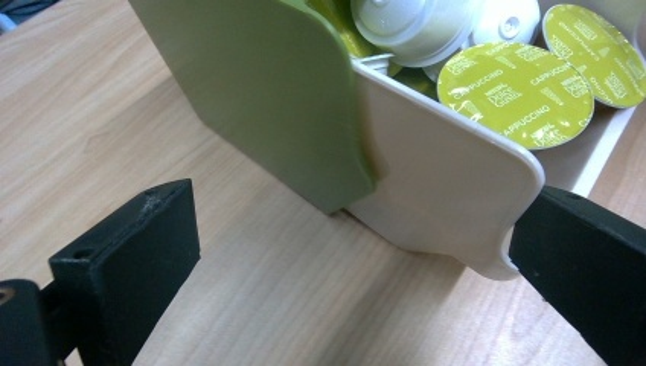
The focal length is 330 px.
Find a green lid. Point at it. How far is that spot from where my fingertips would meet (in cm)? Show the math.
Where the fingertips would meet: at (351, 205), depth: about 11.4 cm
Green lid: at (508, 84), depth: about 12.3 cm
Ahead = object depth - fingertip depth = 12.3 - 11.4 = 0.9 cm
Right of the fingertips: about 5.9 cm
Down from the fingertips: about -4.4 cm
Total distance = sqrt(ahead^2 + right^2 + down^2) = sqrt(0.9^2 + 5.9^2 + (-4.4)^2) = 7.4 cm
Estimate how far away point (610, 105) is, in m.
0.133
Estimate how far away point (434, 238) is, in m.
0.138
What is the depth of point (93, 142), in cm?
23.6
